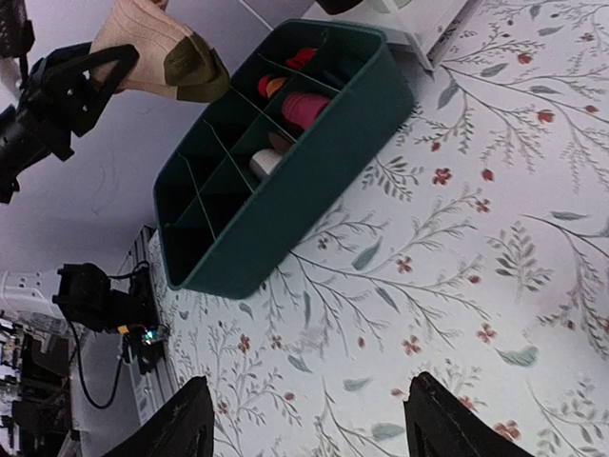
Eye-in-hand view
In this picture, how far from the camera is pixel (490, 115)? Approximately 238 mm
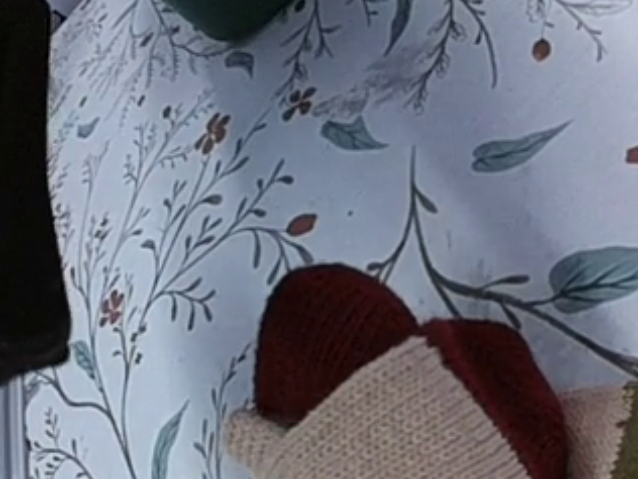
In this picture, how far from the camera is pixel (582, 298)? Approximately 135 mm
